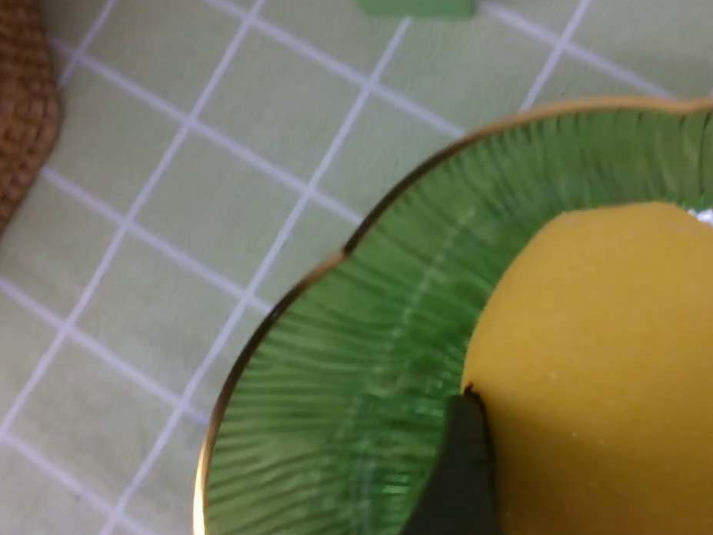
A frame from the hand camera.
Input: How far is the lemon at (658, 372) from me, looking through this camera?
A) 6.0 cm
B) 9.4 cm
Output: B) 9.4 cm
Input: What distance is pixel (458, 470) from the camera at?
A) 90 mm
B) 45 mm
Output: A) 90 mm
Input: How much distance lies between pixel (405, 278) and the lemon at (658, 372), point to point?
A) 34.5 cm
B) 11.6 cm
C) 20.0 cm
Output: B) 11.6 cm
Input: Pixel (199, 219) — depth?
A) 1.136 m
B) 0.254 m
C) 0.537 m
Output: B) 0.254 m
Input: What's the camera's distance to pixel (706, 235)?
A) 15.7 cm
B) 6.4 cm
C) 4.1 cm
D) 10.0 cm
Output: D) 10.0 cm
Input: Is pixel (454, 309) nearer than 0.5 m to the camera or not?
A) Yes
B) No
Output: A) Yes
